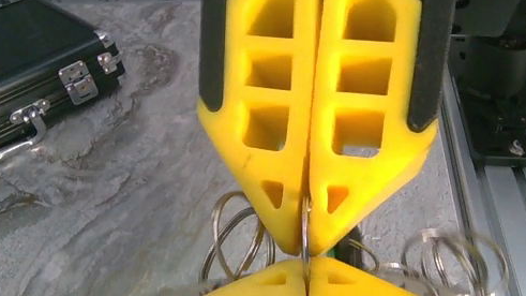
Query: How far away along the pointing direction is the black latched case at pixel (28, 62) from the gripper fingertips?
A. 15 cm B. 31 cm C. 21 cm
Result: B
Query: How far across, left or right, is the black latched case from the jaws?
A. 26 cm left B. 26 cm right
Result: A
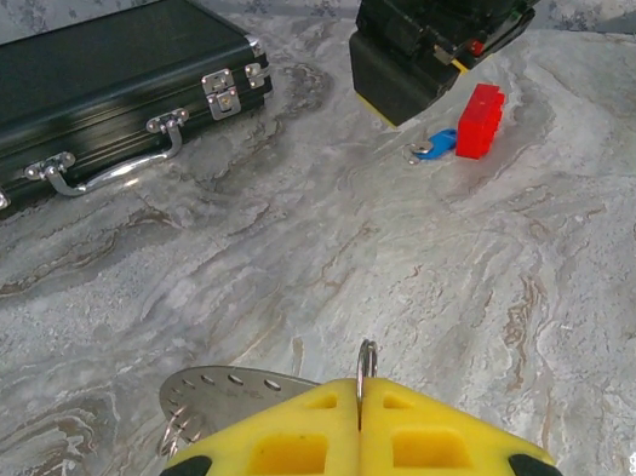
Query: How far away along the pointing direction is the black latched case at pixel (66, 109) from the gripper fingertips?
A. 18 cm B. 11 cm C. 7 cm D. 29 cm
Result: D
Query: How far across, left or right, is the black latched case at pixel (66, 109) from the jaws?
A. 22 cm left B. 22 cm right
Result: A
